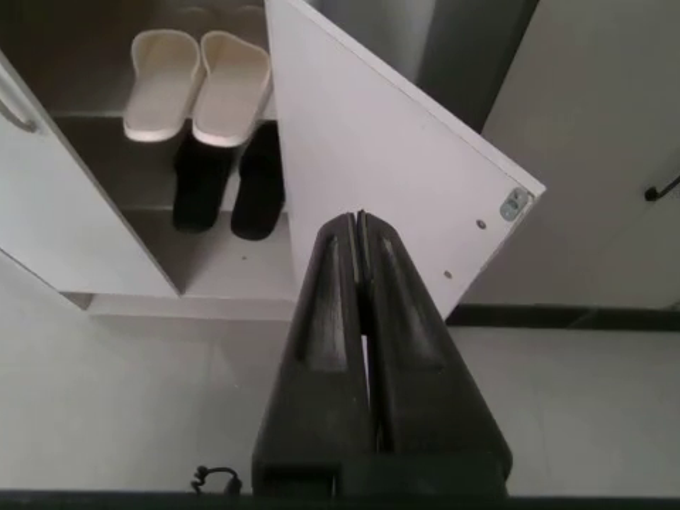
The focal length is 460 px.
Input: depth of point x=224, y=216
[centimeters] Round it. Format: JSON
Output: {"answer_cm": 106}
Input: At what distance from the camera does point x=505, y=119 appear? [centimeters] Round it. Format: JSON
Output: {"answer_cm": 51}
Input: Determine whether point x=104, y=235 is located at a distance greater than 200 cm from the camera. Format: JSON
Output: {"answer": false}
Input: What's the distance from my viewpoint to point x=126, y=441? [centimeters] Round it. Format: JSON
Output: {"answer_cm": 104}
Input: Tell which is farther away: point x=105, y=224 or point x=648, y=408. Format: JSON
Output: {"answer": "point x=648, y=408"}
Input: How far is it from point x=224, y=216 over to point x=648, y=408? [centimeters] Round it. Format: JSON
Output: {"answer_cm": 109}
